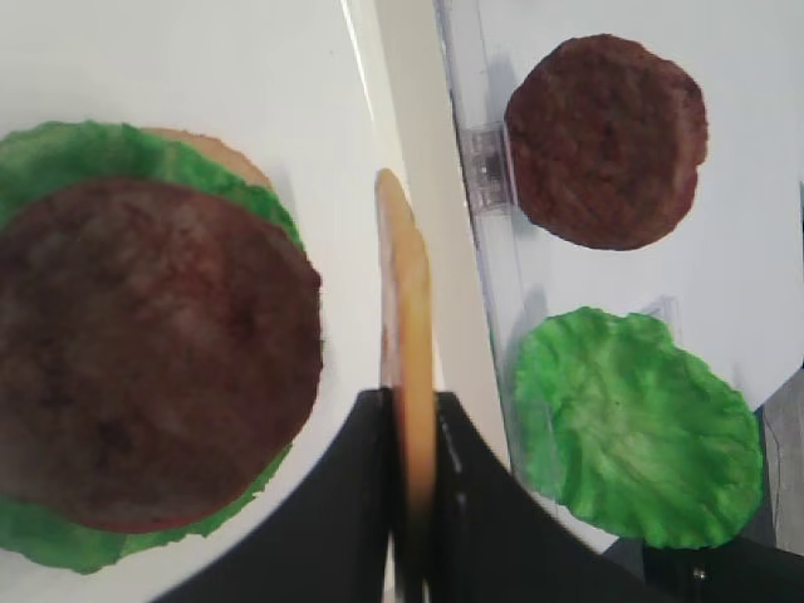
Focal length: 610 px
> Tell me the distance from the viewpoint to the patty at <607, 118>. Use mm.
The range from the camera to the patty at <607, 118> is 247 mm.
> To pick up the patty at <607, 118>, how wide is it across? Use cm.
The width across the patty at <607, 118> works out to 8.5 cm.
